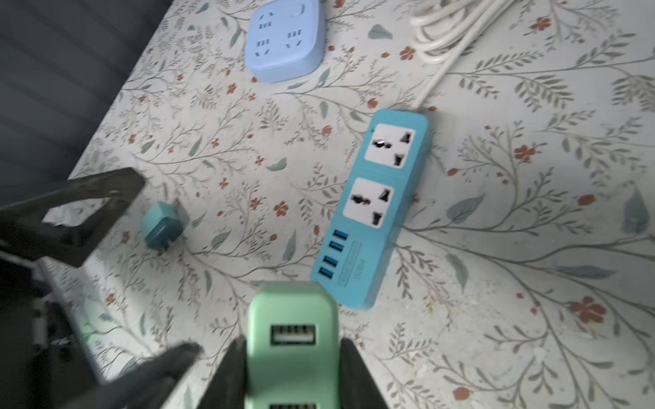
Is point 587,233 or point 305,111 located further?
point 305,111

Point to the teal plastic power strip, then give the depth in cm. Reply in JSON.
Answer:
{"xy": [372, 210], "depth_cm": 24.9}

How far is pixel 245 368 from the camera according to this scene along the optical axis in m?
0.084

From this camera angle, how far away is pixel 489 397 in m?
0.219

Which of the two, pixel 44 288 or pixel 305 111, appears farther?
pixel 305 111

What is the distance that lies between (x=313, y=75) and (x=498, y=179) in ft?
0.723

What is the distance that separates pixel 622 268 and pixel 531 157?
8.4 centimetres

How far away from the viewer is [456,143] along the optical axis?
0.886ft

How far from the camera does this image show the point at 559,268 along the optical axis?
0.224m

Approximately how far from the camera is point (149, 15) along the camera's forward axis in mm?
548

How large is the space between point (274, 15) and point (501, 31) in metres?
0.245

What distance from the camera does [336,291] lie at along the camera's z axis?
0.796ft

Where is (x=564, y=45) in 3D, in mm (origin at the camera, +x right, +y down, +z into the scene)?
(190, -122, 260)

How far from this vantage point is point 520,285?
229 millimetres

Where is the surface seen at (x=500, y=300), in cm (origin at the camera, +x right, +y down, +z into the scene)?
(11.9, 6.2, 23.1)

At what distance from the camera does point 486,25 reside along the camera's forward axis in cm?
28.1

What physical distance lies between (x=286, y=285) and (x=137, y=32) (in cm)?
67.7

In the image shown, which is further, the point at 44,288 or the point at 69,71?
the point at 69,71

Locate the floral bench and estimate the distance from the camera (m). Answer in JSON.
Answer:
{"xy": [530, 248], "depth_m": 0.232}
